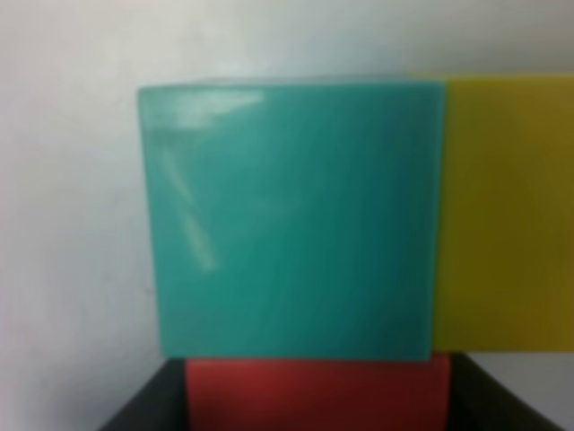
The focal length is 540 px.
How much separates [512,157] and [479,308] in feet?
0.081

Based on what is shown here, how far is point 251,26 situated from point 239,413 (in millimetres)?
68

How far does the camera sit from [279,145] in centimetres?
7.9

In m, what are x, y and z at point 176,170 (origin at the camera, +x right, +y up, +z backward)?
(-0.016, 0.007, -0.081)

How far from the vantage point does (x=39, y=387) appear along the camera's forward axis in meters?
0.093

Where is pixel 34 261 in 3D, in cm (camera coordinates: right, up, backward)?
(-4.8, -0.8, -10.3)

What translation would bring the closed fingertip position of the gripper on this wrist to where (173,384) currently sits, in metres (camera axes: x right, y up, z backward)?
(-0.024, 0.002, 0.024)

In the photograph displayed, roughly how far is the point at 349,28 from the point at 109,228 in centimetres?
5.7

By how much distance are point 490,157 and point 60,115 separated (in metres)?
0.074

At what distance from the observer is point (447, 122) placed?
8.0 cm

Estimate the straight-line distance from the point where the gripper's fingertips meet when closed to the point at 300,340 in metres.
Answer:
0.034

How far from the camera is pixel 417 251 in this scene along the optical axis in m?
0.084

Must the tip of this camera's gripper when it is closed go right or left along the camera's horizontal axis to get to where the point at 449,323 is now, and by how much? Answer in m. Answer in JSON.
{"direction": "right", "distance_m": 0.022}

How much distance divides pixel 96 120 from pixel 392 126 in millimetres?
55

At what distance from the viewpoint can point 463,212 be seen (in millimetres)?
84

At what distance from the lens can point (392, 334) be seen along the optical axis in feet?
0.286

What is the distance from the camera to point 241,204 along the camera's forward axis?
8.2 cm

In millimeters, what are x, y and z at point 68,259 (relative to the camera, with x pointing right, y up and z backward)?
(-41, -8, -104)

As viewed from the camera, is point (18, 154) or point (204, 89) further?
point (18, 154)

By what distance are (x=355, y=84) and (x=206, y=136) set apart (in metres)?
0.023

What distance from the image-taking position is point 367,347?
3.46 inches

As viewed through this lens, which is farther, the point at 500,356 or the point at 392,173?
the point at 500,356

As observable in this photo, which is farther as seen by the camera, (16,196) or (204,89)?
(16,196)

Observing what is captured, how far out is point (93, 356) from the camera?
0.110 metres
